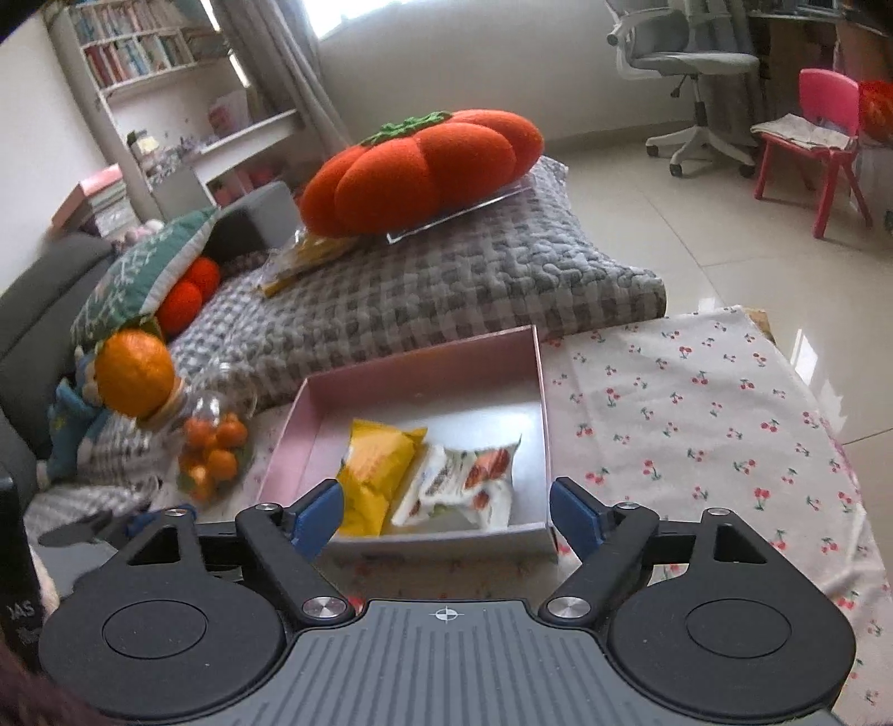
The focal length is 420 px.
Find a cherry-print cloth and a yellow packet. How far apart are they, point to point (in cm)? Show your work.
Cherry-print cloth: pixel (677, 417), depth ≈ 29.6 cm
Yellow packet: pixel (377, 462), depth ≈ 32.1 cm
Difference in the image plane ≈ 24.1 cm
Depth difference = 32.1 - 29.6 = 2.5 cm
Distance = sqrt(difference in the image plane^2 + depth difference^2) = sqrt(24.1^2 + 2.5^2) = 24.2 cm
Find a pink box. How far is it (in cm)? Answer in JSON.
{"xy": [475, 391], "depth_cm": 39.3}
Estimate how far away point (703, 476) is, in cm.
25.4
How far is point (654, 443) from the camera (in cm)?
28.9
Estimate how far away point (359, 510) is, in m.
0.293
